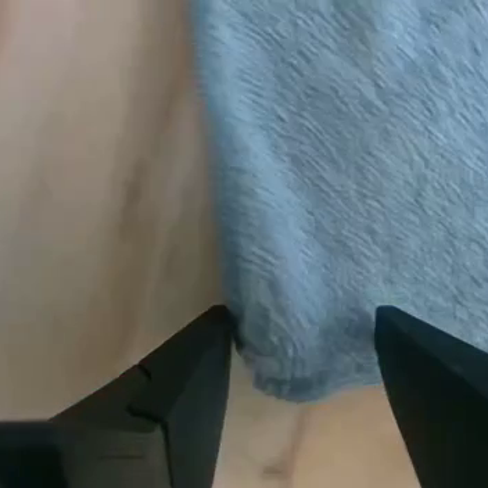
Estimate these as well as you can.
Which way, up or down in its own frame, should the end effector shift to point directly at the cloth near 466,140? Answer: up
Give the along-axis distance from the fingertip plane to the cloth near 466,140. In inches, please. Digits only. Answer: 1.1
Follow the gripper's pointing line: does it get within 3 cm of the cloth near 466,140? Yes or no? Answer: no
